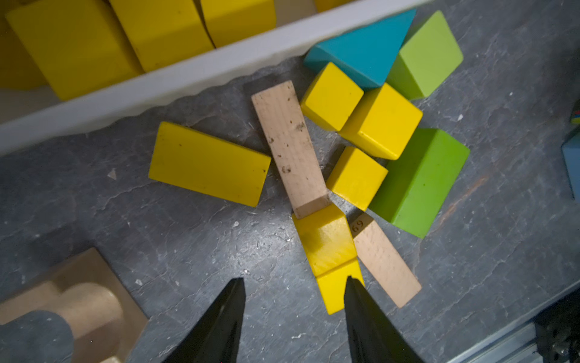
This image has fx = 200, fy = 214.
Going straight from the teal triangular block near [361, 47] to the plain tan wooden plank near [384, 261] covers 13.1 cm.
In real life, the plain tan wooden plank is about 7.7 cm long.
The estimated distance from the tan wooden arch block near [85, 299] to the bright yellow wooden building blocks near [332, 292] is 14.6 cm.
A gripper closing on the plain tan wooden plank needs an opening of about 2.5 cm.
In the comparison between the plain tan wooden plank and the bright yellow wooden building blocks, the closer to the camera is the bright yellow wooden building blocks.
